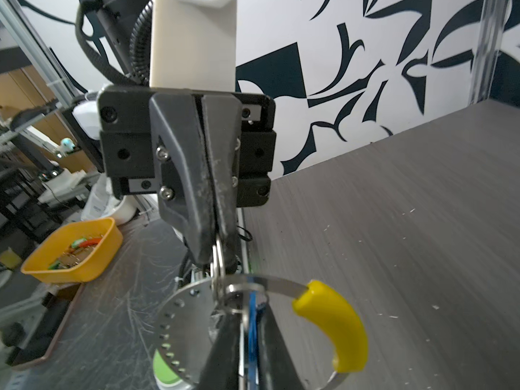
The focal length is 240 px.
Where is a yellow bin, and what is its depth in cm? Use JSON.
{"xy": [86, 271], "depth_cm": 59.2}
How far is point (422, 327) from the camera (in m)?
0.330
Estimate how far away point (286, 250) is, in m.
0.497
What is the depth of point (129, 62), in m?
0.181
